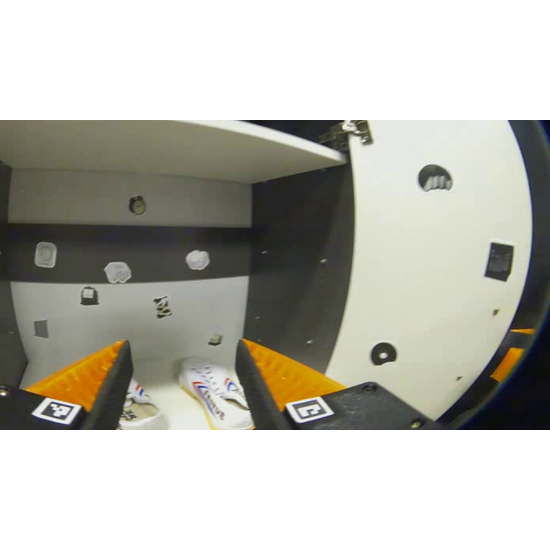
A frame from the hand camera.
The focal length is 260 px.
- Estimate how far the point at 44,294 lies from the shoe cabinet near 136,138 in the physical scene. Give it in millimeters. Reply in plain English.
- The segment joining the shoe cabinet near 136,138 and the point at 44,294 has a length of 345 mm.
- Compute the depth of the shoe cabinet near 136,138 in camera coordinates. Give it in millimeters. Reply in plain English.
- The shoe cabinet near 136,138 is at a depth of 205 mm.
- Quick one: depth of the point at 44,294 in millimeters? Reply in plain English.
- The camera is separated from the point at 44,294 by 300 mm.
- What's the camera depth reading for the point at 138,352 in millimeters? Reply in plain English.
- In camera coordinates, the point at 138,352 has a depth of 451 mm.
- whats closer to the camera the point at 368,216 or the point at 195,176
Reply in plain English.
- Of the point at 368,216 and the point at 195,176, the one in front from the camera's view is the point at 368,216.
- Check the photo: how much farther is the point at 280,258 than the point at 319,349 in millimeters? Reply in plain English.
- The range offset of the point at 280,258 beyond the point at 319,349 is 67 mm.
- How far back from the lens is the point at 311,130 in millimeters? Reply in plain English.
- The point at 311,130 appears at a camera distance of 362 mm.
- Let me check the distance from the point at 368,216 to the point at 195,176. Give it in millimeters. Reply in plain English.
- The actual distance between the point at 368,216 and the point at 195,176 is close to 314 mm.
